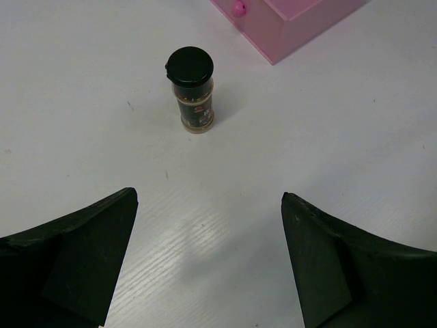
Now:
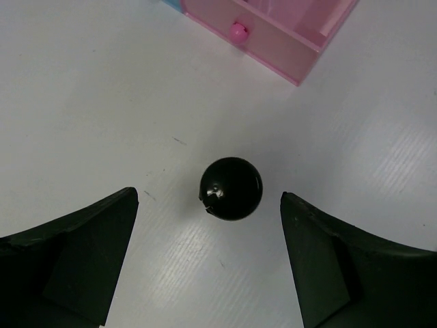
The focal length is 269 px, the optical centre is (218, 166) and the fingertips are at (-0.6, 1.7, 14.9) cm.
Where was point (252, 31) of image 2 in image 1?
[248, 11]
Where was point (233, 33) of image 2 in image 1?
[233, 8]
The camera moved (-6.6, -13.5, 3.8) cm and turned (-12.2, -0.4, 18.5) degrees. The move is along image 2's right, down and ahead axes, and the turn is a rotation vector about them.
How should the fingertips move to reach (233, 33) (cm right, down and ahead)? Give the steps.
Same point in image 1: (233, 8)
Lens distortion: small
With the camera's turn undone = (233, 8) rotated by (12.2, 0.4, -18.5) degrees = (168, -77)
Disparity in y = -77 - 33 = -110 px
Pixels from centre = -77 - 166 = -243 px
Depth = (focal length * move down - pixels from centre * move ahead) / disparity = (269 * (-13.5) - (-243) * 3.8) / (-110) = (-3631.5 - (-923.4)) / (-110) = -2708.1 / (-110) = 24.6 cm
Right of the camera = (x - centre x) * depth / focal length = (233 - 218) * 24.6 / 269 = 1.4 cm
Down from the camera = (y - centre y) * depth / focal length = (33 - 166) * 24.6 / 269 = -12.2 cm
Offset = (right, down, depth) - fingertips = (1.4, -12.2, 24.6) - (-0.6, 1.7, 14.9) = (2.0, -13.9, 9.7) cm
If I closed now, would that point be between the fingertips? no
